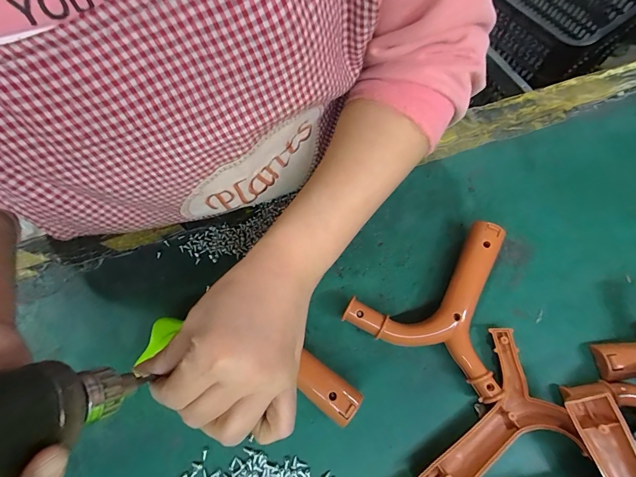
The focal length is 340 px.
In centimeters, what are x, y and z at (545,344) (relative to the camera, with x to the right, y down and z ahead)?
(19.9, 9.2, 29.4)

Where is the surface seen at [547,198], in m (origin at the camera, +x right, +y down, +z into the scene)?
(0.229, -0.040, 0.337)

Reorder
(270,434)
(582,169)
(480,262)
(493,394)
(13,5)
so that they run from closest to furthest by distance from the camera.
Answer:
(13,5) → (270,434) → (493,394) → (480,262) → (582,169)

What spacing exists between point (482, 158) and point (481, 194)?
42mm

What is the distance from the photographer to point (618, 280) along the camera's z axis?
1.020 feet

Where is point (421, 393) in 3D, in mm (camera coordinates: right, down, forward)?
(88, 133, 289)

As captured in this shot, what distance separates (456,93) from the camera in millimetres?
233

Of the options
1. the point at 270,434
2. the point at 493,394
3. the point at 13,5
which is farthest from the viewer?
the point at 493,394

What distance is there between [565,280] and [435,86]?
0.220 m

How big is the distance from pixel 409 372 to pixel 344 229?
153 mm

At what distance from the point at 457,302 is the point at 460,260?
0.040m

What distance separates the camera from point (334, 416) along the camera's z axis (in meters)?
0.261

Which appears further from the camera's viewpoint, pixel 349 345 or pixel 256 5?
pixel 349 345

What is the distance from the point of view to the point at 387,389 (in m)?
0.291

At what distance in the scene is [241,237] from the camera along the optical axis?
334 mm

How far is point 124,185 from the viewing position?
0.639 feet

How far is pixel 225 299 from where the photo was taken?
0.195 m

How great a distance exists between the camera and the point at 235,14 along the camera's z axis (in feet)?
0.466

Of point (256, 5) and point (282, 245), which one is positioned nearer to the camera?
point (256, 5)

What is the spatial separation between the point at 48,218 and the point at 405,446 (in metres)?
0.304

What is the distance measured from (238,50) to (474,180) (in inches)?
10.86

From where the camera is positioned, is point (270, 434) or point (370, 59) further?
point (370, 59)

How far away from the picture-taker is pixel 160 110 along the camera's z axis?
0.167 m
